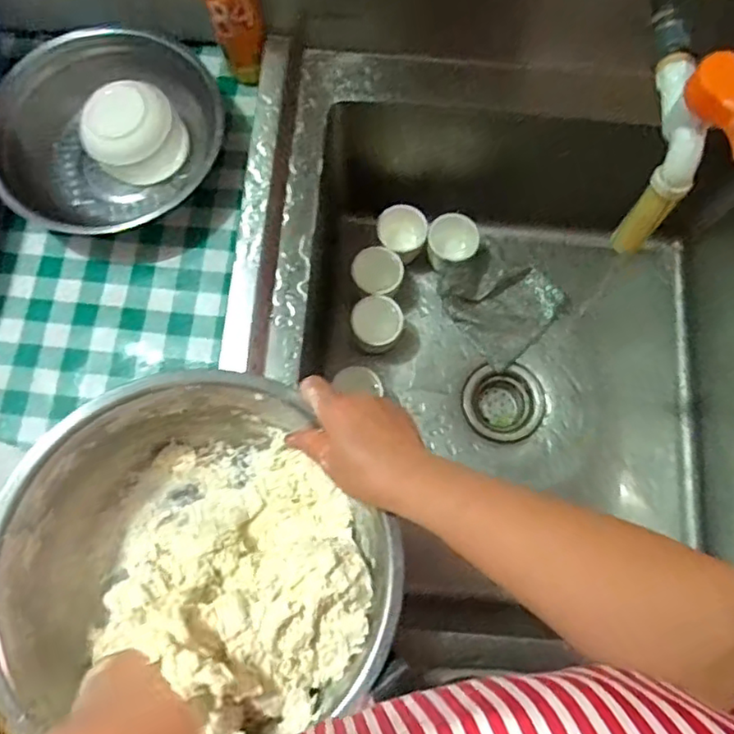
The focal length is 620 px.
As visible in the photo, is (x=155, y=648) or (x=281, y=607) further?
(x=281, y=607)

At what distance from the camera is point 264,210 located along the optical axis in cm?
62.9

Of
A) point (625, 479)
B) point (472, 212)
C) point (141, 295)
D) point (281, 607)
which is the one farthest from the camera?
point (472, 212)

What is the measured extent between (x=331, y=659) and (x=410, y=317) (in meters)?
0.53

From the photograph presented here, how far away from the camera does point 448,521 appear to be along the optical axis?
0.40 metres

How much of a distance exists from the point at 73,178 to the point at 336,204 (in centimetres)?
30.5

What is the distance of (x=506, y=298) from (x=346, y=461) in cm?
52.8

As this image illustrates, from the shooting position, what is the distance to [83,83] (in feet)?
2.20

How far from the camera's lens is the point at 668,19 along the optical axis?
0.41 metres

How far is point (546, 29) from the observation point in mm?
841

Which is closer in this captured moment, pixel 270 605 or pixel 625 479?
pixel 270 605

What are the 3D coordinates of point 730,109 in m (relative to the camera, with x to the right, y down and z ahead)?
(0.202, -0.143, 0.347)

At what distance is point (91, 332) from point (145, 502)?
0.21 metres

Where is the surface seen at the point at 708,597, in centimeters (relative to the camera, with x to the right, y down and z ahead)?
(17.1, 11.6, 31.3)

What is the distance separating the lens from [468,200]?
0.91 meters

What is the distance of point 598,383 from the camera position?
33.91 inches

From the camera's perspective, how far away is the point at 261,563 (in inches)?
19.28

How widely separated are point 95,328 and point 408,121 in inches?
19.33

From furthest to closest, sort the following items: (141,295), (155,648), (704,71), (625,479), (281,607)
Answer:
(625,479) > (141,295) > (281,607) > (155,648) > (704,71)

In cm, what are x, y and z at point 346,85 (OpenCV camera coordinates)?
(-2.3, -31.0, 68.7)

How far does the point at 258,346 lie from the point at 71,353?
20.5 centimetres

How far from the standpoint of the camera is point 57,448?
0.44 metres

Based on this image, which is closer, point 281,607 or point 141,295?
point 281,607
